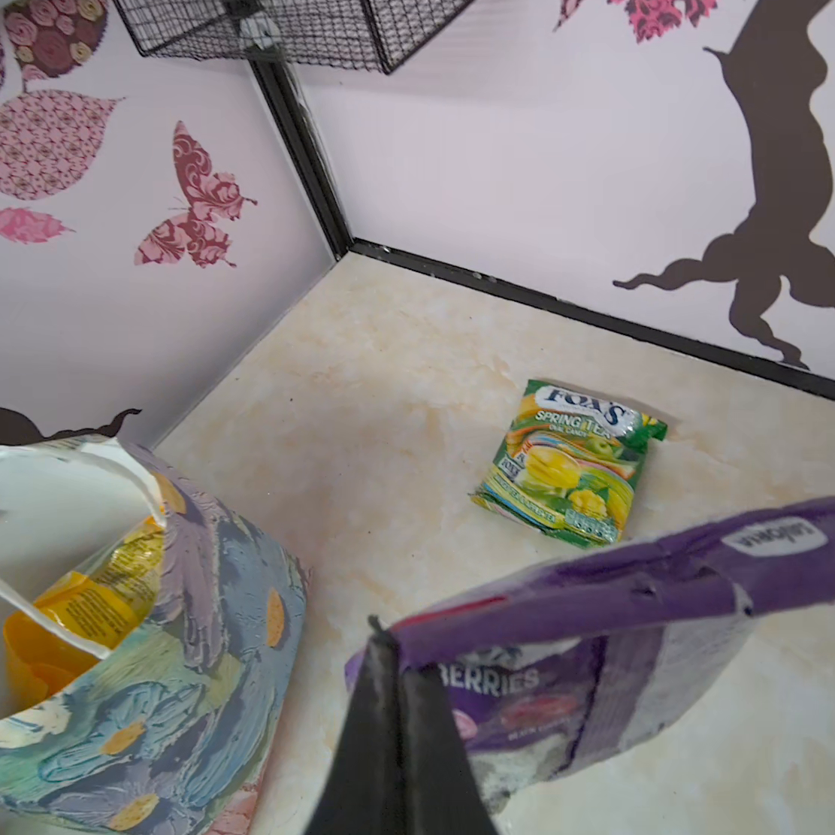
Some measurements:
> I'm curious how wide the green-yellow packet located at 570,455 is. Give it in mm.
119
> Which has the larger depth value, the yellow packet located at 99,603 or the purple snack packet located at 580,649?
yellow packet
